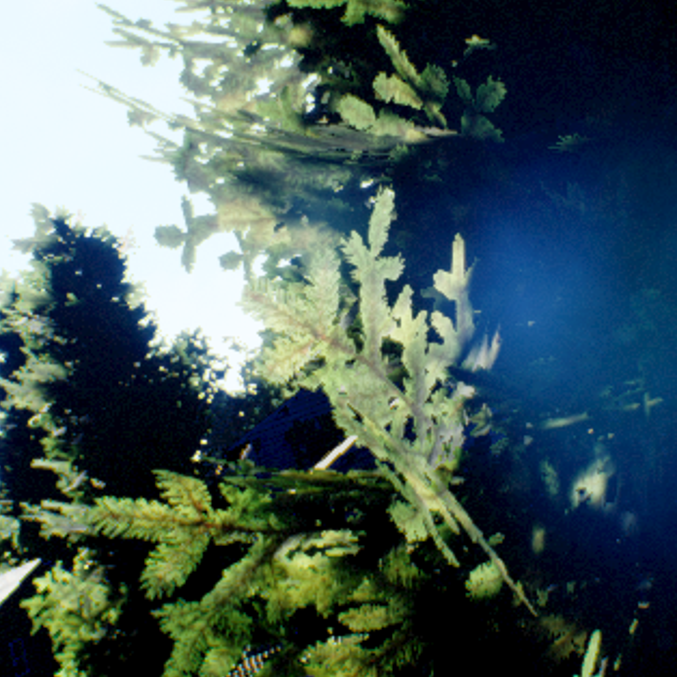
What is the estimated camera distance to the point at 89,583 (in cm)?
2033

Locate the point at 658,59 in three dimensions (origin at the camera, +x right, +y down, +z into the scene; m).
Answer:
(2.10, -1.83, 4.17)

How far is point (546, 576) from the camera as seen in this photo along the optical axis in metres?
3.92

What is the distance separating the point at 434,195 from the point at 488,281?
695 mm

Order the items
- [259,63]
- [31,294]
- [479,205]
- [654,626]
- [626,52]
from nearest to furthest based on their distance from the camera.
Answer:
[654,626], [626,52], [479,205], [259,63], [31,294]

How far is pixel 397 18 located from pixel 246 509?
2.76 metres

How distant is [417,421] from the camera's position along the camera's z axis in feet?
10.3

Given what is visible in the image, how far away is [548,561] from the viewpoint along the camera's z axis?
3945 millimetres

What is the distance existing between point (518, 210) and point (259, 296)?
1969 millimetres

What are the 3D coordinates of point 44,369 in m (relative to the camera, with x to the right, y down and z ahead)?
(-8.78, 0.81, 22.11)

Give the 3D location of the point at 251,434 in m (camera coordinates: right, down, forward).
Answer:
(-4.08, 4.49, 34.93)

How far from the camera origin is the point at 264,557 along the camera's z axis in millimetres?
3610

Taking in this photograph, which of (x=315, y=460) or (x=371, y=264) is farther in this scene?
(x=315, y=460)

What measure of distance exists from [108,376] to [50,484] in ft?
89.1

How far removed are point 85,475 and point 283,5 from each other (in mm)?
18987

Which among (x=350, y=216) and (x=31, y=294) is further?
(x=31, y=294)

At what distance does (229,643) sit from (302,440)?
30.4m

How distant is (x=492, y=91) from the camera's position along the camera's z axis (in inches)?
118

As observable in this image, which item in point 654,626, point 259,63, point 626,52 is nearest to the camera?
point 654,626

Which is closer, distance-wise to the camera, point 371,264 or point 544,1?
point 371,264

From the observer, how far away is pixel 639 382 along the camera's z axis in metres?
3.20

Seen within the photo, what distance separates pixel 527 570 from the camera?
3.92m

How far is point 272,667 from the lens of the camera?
195 inches
